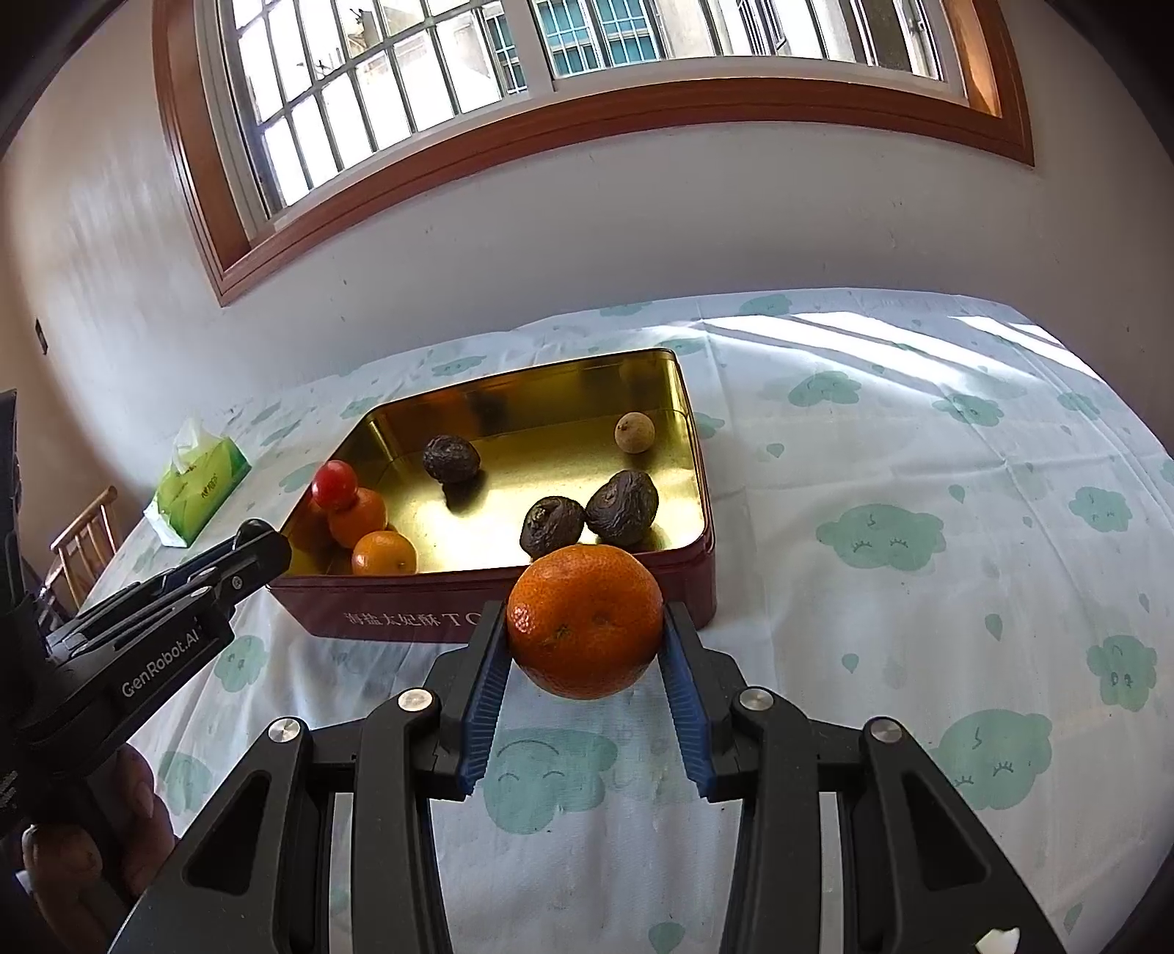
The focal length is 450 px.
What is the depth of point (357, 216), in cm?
55.1
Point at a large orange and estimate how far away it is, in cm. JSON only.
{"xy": [585, 607], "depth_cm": 10.3}
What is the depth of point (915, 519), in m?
0.19
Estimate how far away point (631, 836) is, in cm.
12.2
